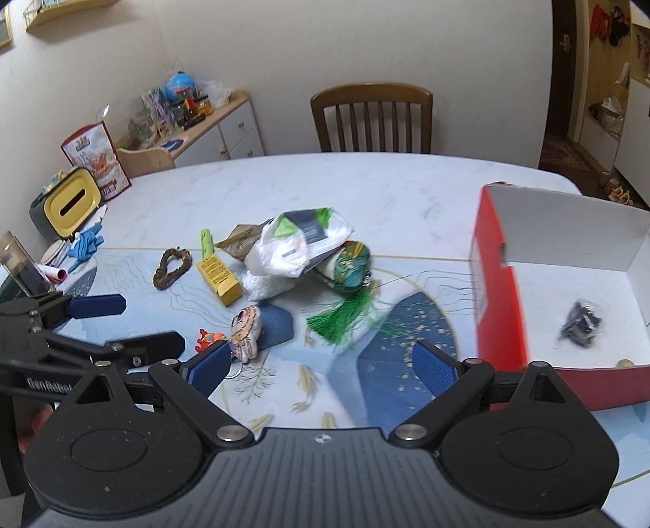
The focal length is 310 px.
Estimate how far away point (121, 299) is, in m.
0.230
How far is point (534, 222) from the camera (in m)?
0.291
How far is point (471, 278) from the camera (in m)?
0.334
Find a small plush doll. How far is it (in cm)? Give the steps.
Position in the image: (247, 323)
Edges: (243, 362), (248, 306)
Apparent size = √((248 − 243)² + (362 − 306)²) = 56 px
True size ≈ 5.9 cm
Distance = focal length × true size ÷ apparent size = 310 × 5.9 ÷ 56 = 32.7 cm
